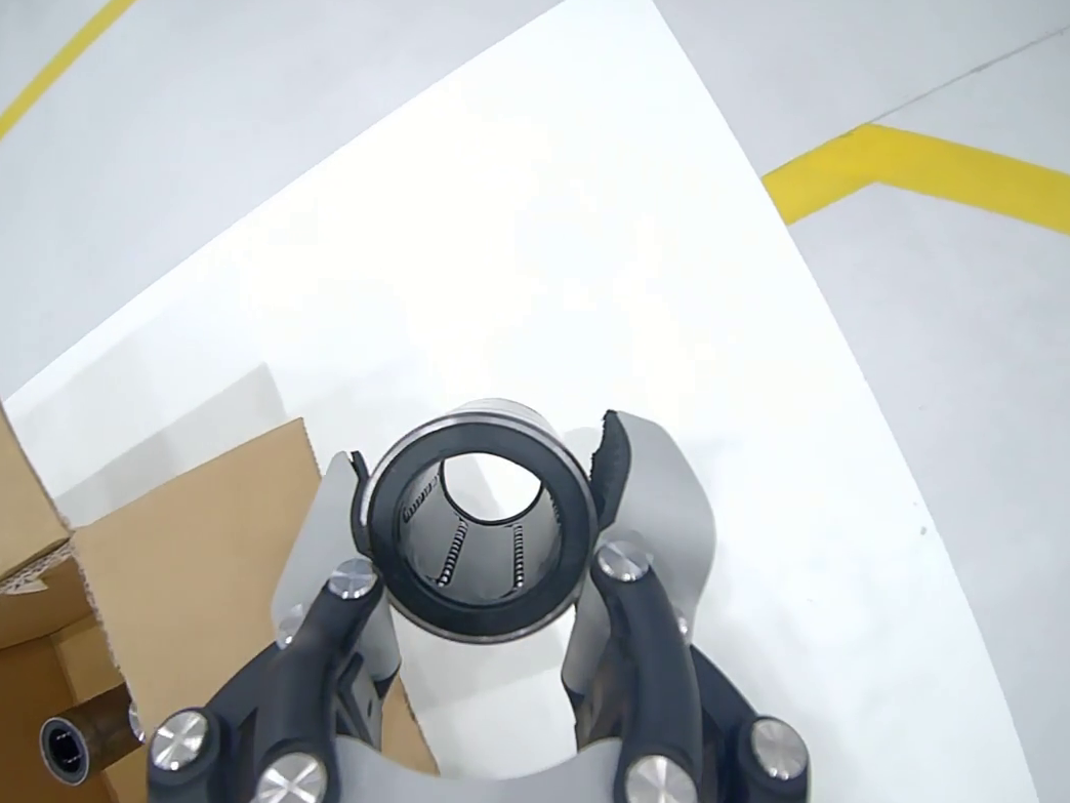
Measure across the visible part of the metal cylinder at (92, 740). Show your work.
Real size ≈ 4.8 cm
Edge pixels: (76, 706), (106, 767)
Size in pixels = √((106 − 76)² + (767 − 706)²) = 68 px
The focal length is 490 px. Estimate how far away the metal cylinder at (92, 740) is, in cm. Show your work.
Distance = focal length × real size ÷ size in pixels = 490 × 4.8 ÷ 68 = 34.6 cm
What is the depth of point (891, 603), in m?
0.260
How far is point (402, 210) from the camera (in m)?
0.334
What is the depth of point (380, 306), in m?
0.340
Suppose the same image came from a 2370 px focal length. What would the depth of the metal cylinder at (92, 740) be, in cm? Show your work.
Distance = focal length × real size ÷ size in pixels = 2370 × 4.8 ÷ 68 = 167.3 cm
